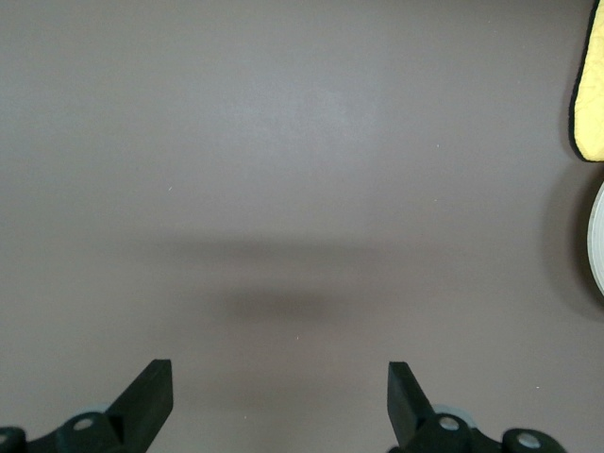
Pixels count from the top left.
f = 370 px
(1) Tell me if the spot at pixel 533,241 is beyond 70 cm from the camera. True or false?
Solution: False
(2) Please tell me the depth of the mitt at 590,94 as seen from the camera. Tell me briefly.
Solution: I'd estimate 48.6 cm.
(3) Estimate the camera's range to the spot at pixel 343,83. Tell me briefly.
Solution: It's roughly 48.4 cm from the lens.
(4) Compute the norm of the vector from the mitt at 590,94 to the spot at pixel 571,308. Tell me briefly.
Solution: Looks like 30.6 cm.
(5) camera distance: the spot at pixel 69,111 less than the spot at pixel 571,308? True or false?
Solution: True
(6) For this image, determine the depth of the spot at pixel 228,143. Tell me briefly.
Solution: It's about 48.9 cm away.
